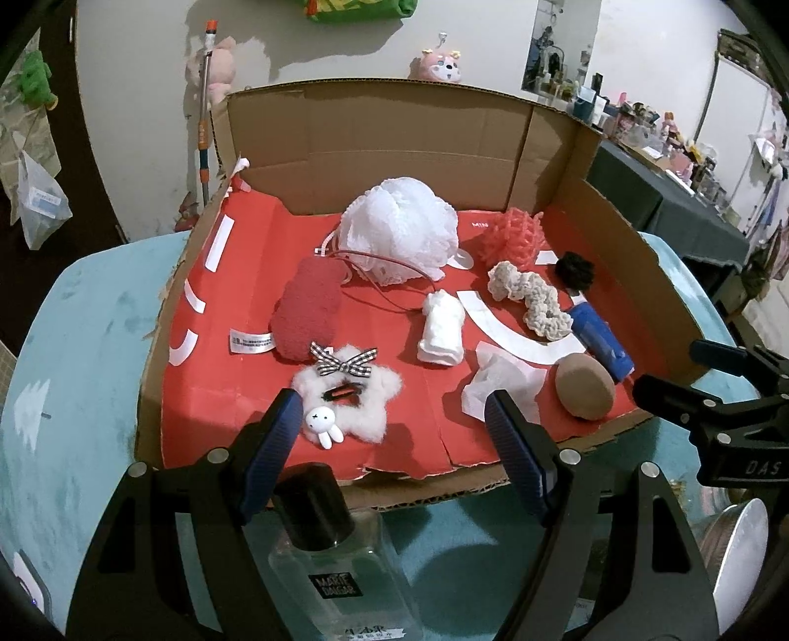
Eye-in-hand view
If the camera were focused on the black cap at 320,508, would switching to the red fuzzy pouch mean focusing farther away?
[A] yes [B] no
A
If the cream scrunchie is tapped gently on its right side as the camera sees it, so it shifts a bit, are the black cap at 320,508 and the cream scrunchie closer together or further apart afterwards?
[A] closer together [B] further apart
A
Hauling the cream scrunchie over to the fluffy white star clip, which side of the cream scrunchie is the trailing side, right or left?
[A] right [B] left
A
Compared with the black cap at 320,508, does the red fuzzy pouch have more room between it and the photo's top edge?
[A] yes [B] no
B
